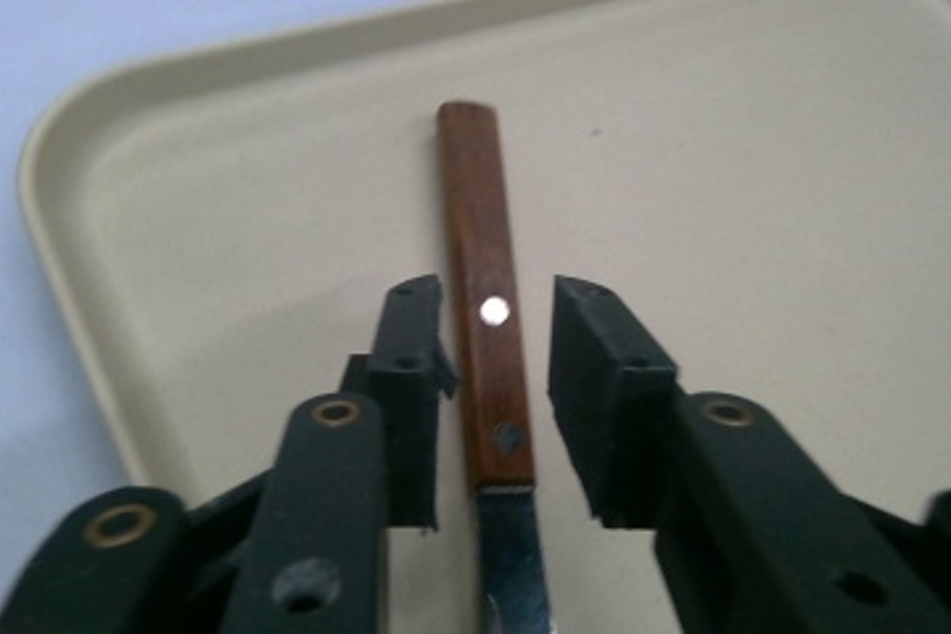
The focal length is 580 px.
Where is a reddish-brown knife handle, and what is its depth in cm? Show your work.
Location: (490, 347)
Edges: (454, 297), (515, 291)
Size in the image = √((515 - 454)² + (297 - 291)²) = 61 px
Actual size ≈ 1.3 cm
Distance from the camera = focal length × actual size / size in the image = 580 × 1.3 / 61 = 12.4 cm
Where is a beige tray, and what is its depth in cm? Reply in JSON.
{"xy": [751, 141], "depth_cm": 19.1}
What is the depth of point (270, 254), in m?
0.132
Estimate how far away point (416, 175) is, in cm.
15.0
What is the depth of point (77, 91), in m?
0.123
